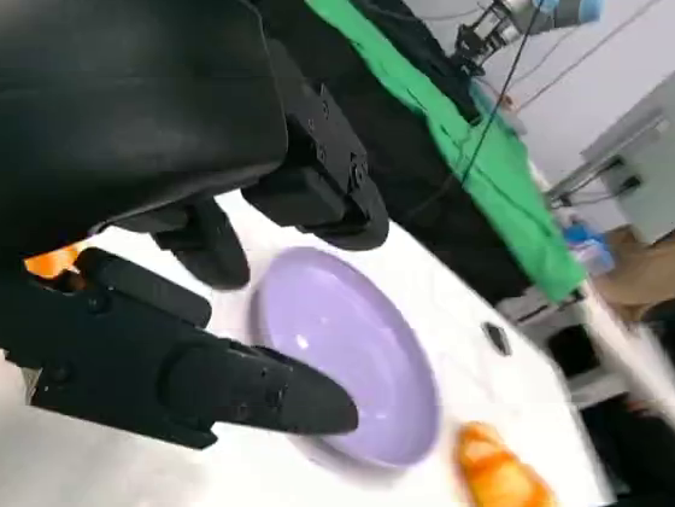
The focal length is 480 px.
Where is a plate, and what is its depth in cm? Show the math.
Position in the image: (346, 350)
Edge pixels: (281, 252), (418, 461)
Apparent size = √((418 - 281)² + (461 - 252)²) = 250 px
Real size ≈ 19.5 cm
Depth = focal length · real size / apparent size = 480 · 19.5 / 250 = 37.4 cm
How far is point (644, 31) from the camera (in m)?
1.669
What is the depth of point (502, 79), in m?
1.836
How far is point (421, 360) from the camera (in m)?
0.447
